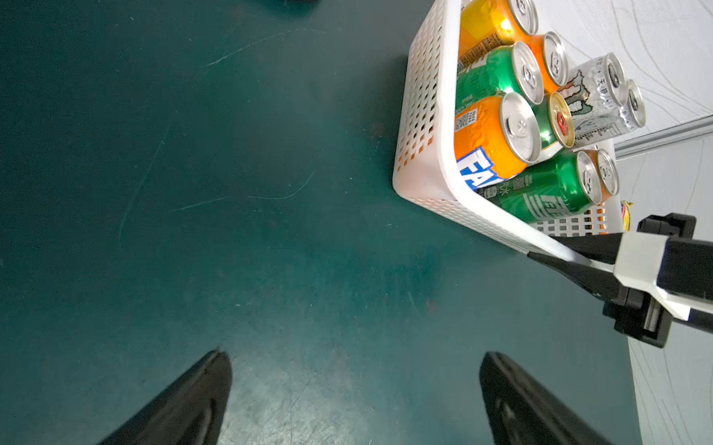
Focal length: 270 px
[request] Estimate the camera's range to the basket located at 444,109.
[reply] 19.4 centimeters, roughly.
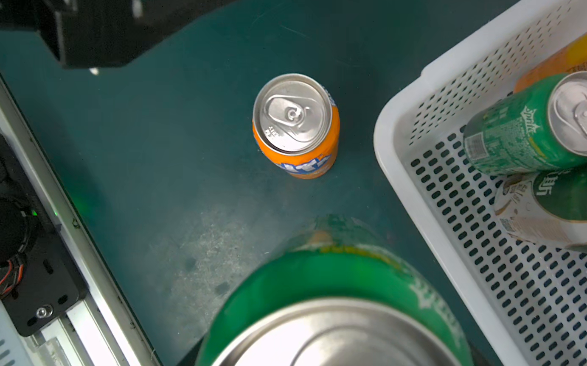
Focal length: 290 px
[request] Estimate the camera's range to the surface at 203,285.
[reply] 31.9 centimeters, roughly.
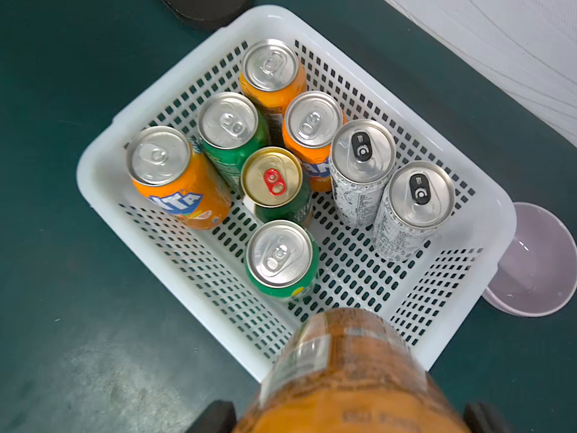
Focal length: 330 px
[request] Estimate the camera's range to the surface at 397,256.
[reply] 34.0 centimeters, roughly.
